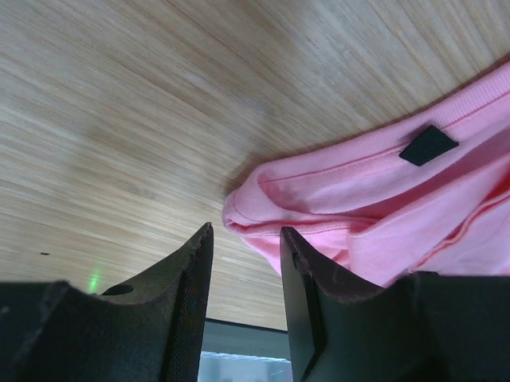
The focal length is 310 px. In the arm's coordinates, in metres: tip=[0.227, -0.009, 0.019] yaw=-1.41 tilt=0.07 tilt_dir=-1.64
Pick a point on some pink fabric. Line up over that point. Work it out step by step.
Pink fabric: pixel (386, 216)
Where the gripper would land: (248, 225)
Error right in the image ≈ 0.065 m
Error up in the image ≈ 0.009 m
Image right, in the arm's axes = (cos(yaw), sin(yaw)) = (cos(-1.41), sin(-1.41)) = (0.160, -0.987)
Image up, in the arm's axes = (-sin(yaw), cos(yaw)) = (0.987, 0.160)
Move = error right × image right + error up × image up = 0.065 × (0.160, -0.987) + 0.009 × (0.987, 0.160) = (0.019, -0.063) m
New position = tip + move = (0.227, -0.009) + (0.019, -0.063) = (0.246, -0.072) m
Length of the move = √(0.019² + (-0.063)²) = 0.066 m
Lined up already (within 0.02 m)? 0.066 ≥ 0.02, so no
